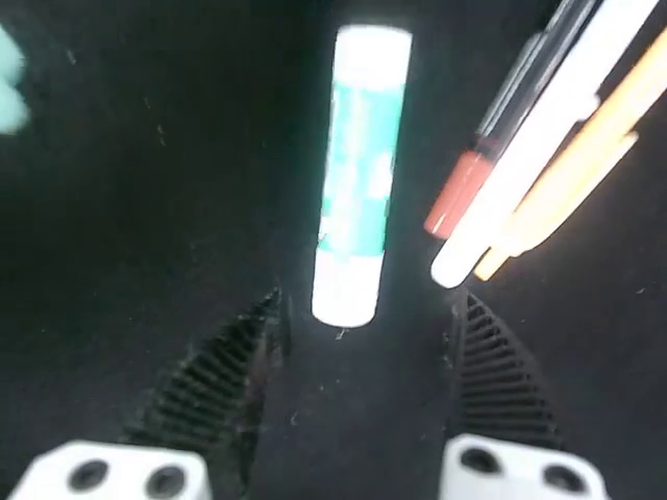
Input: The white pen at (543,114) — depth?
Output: About 13.7 cm from the camera.
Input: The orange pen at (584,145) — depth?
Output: About 14.3 cm from the camera.
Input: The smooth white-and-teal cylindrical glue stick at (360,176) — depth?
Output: About 12.4 cm from the camera.
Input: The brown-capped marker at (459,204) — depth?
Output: About 14.7 cm from the camera.
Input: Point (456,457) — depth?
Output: About 7.4 cm from the camera.
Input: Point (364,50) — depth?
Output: About 11.6 cm from the camera.
